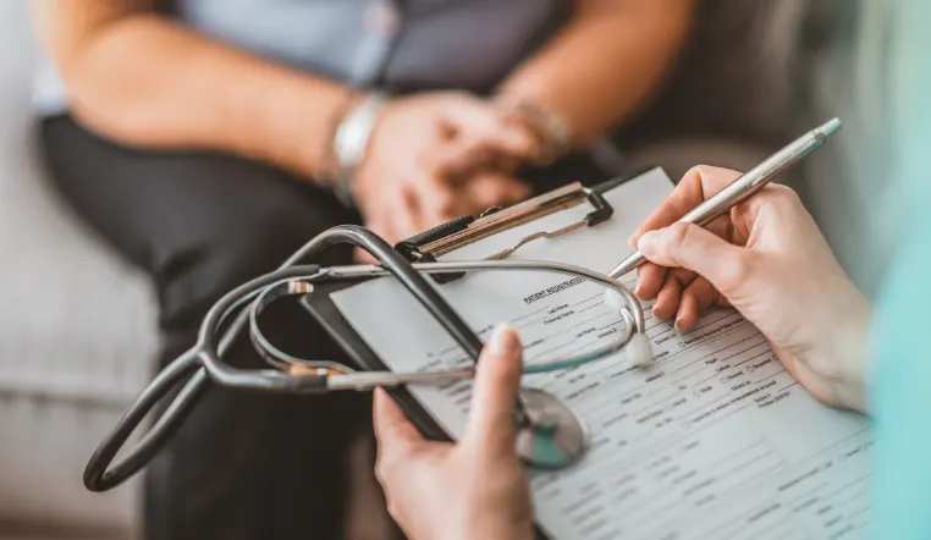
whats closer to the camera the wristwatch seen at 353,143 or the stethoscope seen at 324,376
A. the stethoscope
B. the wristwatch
A
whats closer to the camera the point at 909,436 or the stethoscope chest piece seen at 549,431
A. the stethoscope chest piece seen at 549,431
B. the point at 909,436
B
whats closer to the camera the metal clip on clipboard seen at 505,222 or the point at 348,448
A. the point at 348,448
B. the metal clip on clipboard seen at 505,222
B
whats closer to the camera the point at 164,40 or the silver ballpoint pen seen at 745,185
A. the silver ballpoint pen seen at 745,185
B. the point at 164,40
A
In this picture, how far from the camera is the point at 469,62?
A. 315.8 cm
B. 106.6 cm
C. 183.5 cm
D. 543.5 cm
B
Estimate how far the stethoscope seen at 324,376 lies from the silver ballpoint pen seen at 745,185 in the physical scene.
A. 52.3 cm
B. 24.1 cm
B
